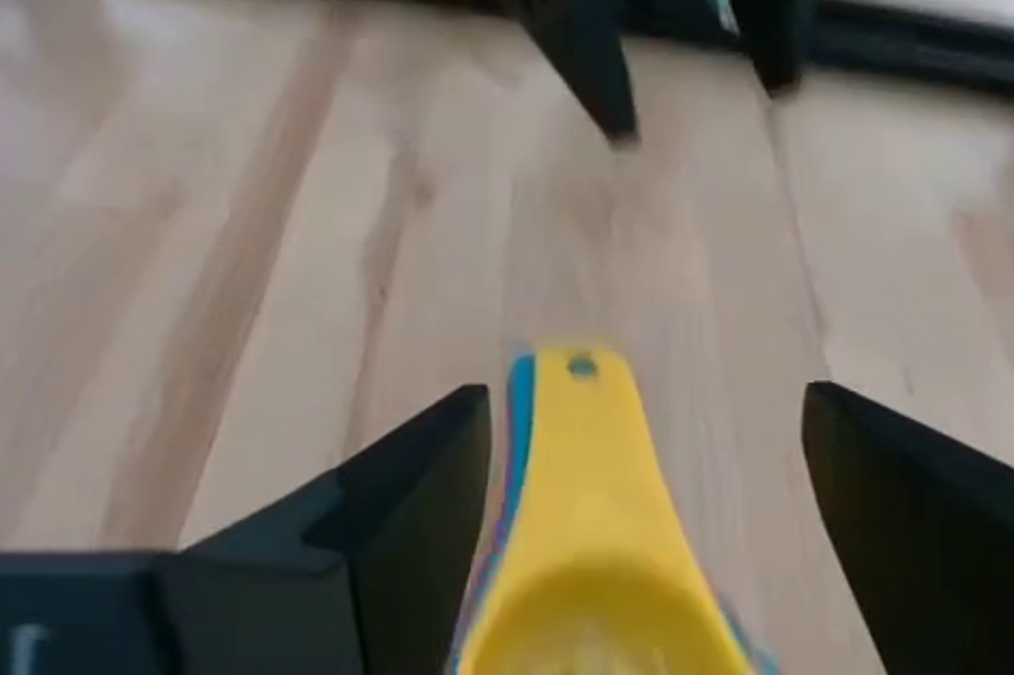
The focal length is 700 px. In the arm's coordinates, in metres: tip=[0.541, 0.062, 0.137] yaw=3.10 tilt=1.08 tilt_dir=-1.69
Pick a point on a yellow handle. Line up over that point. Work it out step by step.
Yellow handle: at (574, 463)
Where the gripper would land: (581, 569)
Error right in the picture ≈ -0.001 m
Error up in the picture ≈ 0.028 m
Picture right, in the arm's axes = (cos(yaw), sin(yaw)) = (cos(3.10), sin(3.10)) = (-0.999, 0.042)
Picture up, in the arm's axes = (-sin(yaw), cos(yaw)) = (-0.042, -0.999)
Move = error right × picture right + error up × picture up = -0.001 × (-0.999, 0.042) + 0.028 × (-0.042, -0.999) = (0.000, -0.028) m
New position = tip + move = (0.541, 0.062) + (0.000, -0.028) = (0.541, 0.034) m
Length of the move = √(0.000² + (-0.028)²) = 0.028 m
Lined up before the move (within 0.02 m)? 0.028 ≥ 0.02, so no
